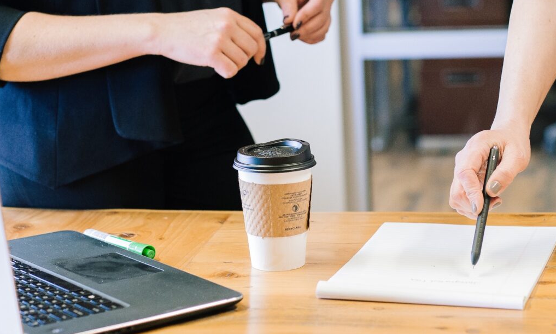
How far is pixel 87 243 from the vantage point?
3.92 ft

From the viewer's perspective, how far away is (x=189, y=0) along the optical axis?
1.52m

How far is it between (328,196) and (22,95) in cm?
164

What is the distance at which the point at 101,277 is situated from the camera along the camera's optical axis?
1063 millimetres

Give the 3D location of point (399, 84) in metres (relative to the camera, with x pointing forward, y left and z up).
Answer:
(3.05, -0.40, 0.27)

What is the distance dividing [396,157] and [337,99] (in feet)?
1.30

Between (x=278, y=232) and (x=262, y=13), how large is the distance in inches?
27.8

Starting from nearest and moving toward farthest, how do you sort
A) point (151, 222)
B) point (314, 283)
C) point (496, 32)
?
point (314, 283), point (151, 222), point (496, 32)

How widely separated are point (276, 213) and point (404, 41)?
1.95 metres

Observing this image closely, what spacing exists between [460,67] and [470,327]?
2180mm

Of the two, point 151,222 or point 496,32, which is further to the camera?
point 496,32

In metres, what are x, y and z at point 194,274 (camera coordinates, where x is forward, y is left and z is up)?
(1.09, 0.10, -0.12)

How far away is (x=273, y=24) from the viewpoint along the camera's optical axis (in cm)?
302

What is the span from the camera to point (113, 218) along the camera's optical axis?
4.46ft

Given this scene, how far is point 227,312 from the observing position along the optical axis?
0.98 m

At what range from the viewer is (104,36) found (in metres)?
1.33

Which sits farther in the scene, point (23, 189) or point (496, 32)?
point (496, 32)

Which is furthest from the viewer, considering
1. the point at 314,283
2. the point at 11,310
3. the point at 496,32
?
the point at 496,32

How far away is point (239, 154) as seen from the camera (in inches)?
42.4

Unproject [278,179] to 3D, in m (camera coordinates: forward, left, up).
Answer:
(1.06, 0.00, -0.01)

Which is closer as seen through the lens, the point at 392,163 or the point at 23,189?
the point at 23,189

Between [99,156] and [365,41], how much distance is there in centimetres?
164

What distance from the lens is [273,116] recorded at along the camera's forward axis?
293 centimetres
